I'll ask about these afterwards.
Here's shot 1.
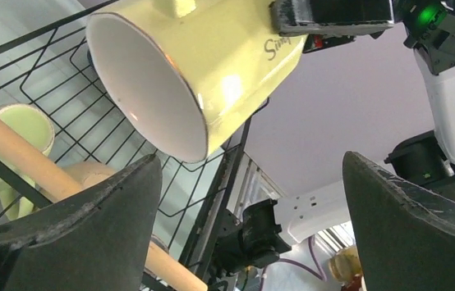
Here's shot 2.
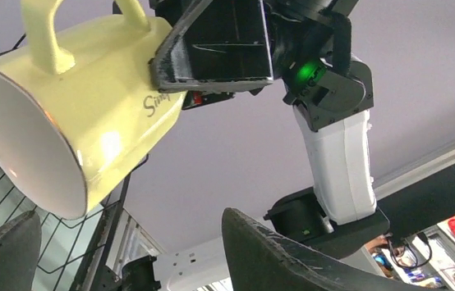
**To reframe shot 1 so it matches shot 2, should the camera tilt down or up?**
up

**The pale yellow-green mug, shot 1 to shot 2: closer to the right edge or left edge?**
left edge

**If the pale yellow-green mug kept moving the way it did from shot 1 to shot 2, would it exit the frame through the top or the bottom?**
the bottom

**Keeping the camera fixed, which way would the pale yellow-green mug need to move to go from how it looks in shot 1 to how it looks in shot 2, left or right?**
left

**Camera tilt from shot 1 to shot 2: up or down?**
up

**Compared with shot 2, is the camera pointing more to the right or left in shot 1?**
left

